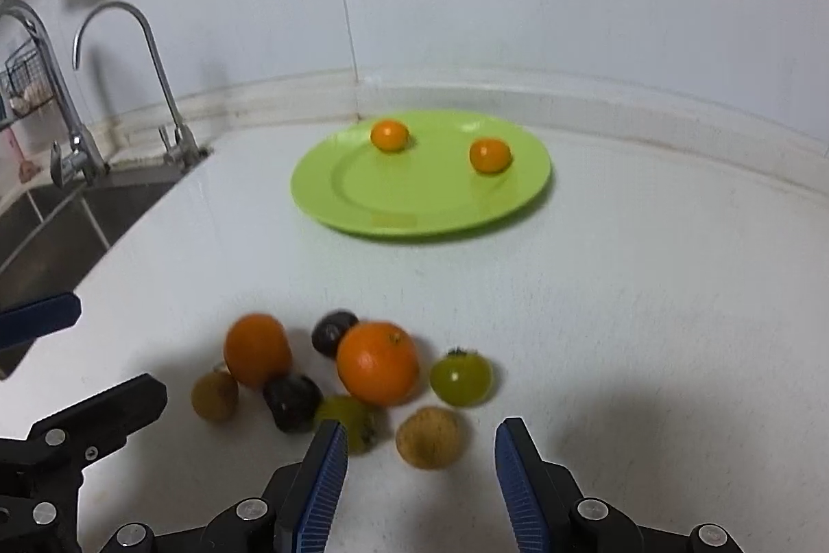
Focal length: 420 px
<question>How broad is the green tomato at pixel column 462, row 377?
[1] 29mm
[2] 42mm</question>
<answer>1</answer>
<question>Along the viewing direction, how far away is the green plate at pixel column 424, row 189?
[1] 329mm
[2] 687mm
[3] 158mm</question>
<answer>1</answer>
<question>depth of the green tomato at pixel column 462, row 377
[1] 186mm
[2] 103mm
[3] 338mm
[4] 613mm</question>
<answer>1</answer>
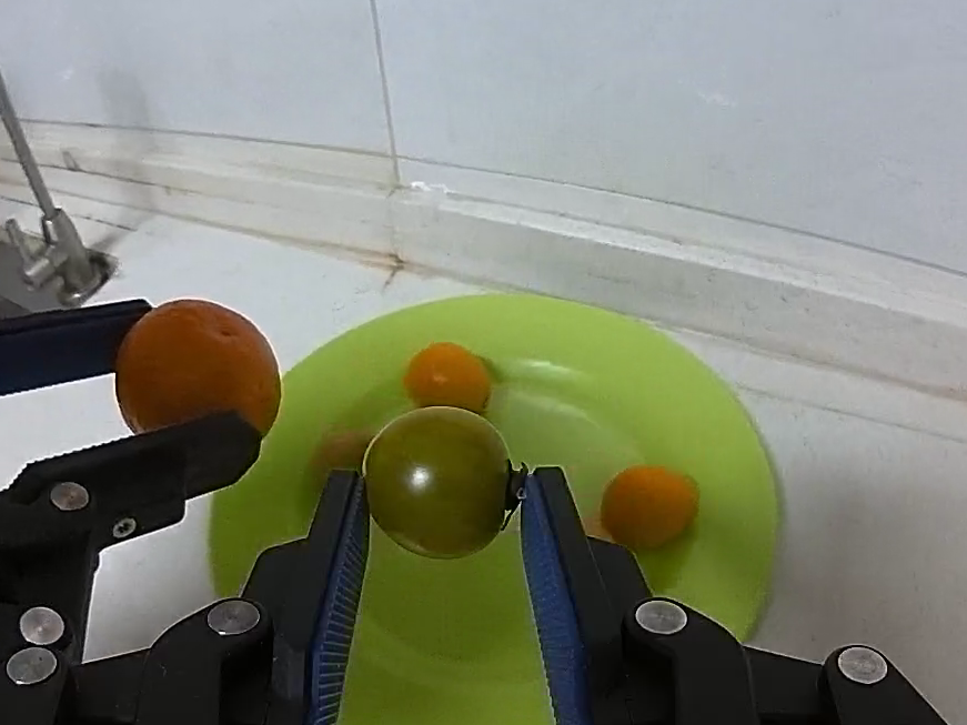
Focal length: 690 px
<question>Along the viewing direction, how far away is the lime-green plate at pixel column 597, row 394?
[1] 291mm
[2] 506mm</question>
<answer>1</answer>
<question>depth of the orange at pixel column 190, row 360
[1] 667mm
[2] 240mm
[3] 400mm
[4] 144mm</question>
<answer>4</answer>
